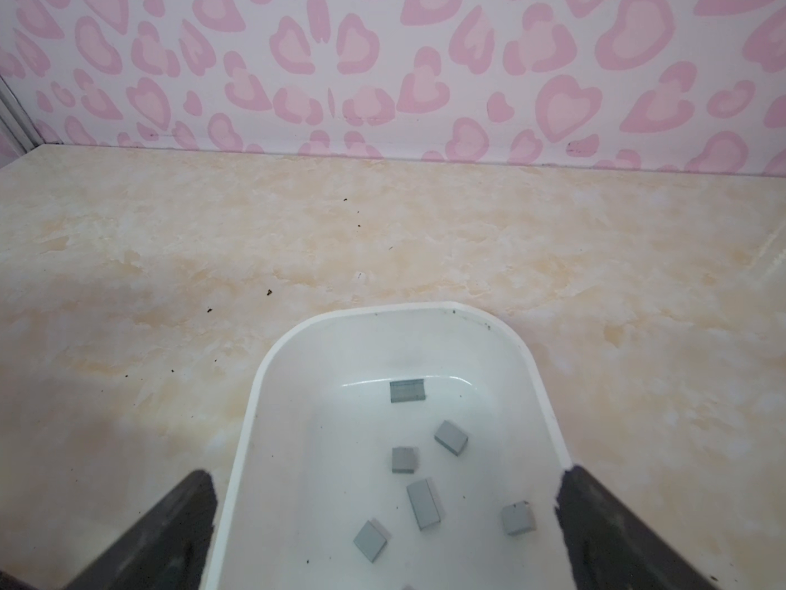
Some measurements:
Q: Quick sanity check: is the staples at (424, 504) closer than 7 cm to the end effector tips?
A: No
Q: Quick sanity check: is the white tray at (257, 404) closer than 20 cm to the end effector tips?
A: Yes
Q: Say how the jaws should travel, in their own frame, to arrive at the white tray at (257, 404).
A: 6.8 cm left; 6.6 cm down; 9.5 cm forward
